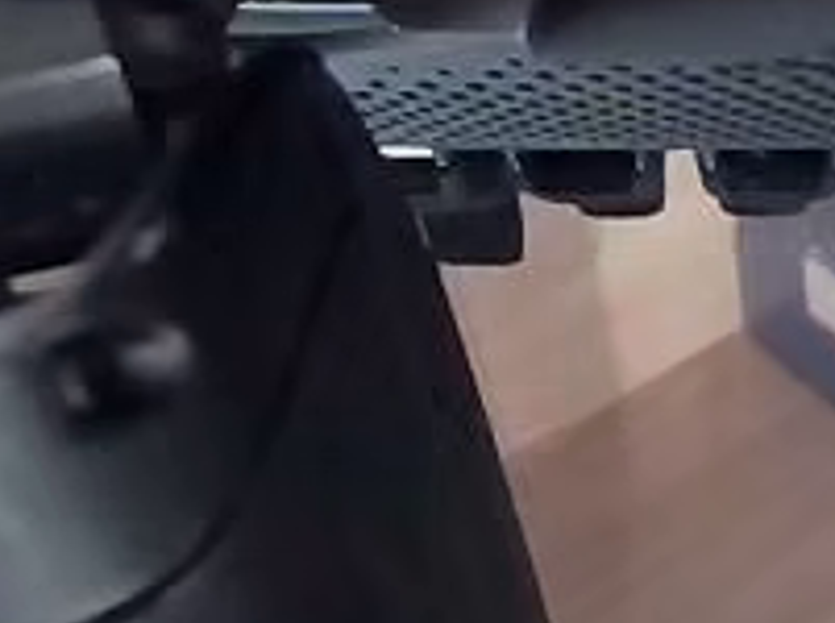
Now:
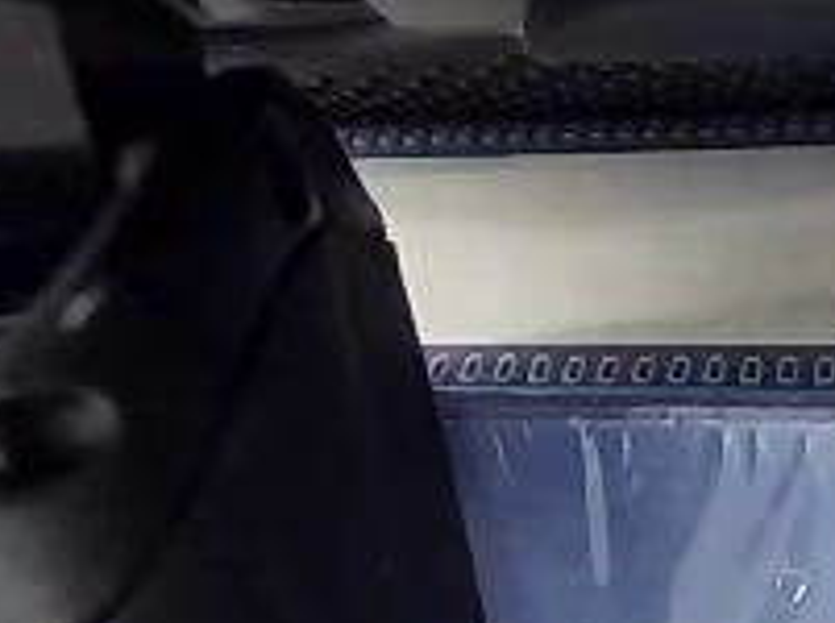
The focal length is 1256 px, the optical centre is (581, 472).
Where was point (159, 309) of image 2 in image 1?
on the gripper
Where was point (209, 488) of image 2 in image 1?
on the gripper
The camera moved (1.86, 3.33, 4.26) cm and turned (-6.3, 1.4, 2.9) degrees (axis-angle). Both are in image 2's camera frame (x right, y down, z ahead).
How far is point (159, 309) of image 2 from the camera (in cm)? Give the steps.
In image 1: it moves with the camera, so can't triangulate
Estimated depth ~ 5.2 cm
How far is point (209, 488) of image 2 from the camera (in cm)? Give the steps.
In image 1: it moves with the camera, so can't triangulate
Estimated depth ~ 5.5 cm
